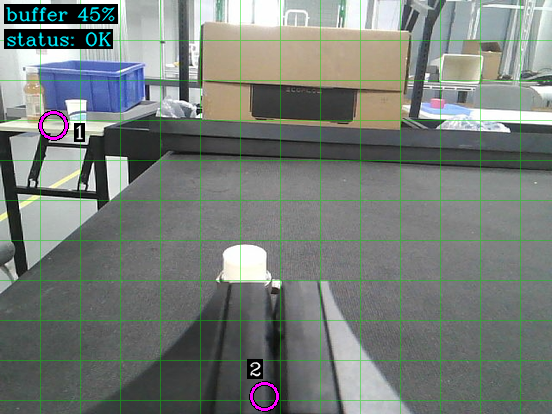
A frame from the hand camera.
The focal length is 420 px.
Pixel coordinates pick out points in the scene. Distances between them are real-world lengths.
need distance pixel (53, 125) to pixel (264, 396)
Approximately 55.8 inches.

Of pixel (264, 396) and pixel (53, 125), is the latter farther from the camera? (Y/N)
Y.

